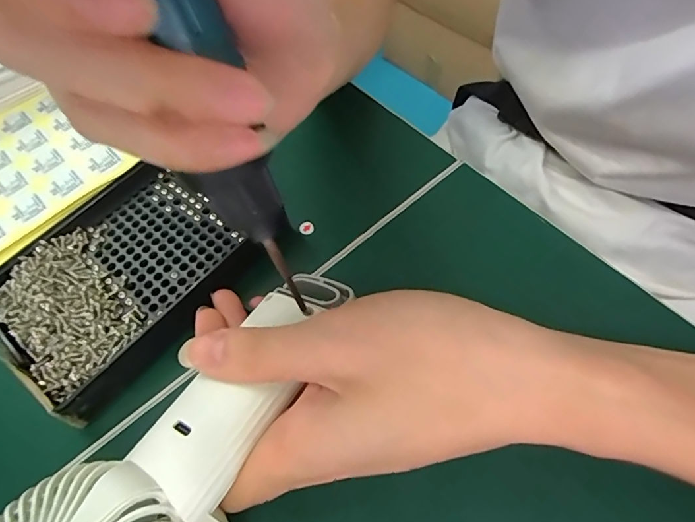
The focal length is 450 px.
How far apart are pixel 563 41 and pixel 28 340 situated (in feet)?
1.197

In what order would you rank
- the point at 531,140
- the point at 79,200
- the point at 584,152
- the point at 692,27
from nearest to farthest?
the point at 692,27, the point at 79,200, the point at 584,152, the point at 531,140

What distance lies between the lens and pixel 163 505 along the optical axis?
0.142 m

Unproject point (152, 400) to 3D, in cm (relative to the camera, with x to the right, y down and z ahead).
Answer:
(-9.3, 6.7, 21.3)

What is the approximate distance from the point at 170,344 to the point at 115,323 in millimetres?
27

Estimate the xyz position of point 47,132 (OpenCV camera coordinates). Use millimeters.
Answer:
(-204, -88, 304)

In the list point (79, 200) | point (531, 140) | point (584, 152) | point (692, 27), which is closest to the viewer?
point (692, 27)

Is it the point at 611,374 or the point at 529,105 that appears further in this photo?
the point at 529,105

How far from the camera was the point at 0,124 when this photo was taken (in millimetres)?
310

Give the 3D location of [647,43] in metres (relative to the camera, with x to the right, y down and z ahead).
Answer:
(0.166, -0.120, 0.245)

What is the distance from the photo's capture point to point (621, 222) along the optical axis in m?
0.316

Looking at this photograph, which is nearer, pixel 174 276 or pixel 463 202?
pixel 174 276

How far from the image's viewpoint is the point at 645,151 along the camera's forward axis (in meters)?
0.277

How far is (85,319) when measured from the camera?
0.214 m

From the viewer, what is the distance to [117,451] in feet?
0.667

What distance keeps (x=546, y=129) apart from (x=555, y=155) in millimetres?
32

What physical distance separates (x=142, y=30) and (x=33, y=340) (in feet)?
0.587

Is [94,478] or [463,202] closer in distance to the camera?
[94,478]

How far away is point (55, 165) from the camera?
0.288 m

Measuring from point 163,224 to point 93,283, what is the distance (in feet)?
0.151

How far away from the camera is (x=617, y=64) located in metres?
0.262

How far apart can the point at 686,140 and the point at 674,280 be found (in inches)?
4.55

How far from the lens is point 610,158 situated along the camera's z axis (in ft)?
0.980
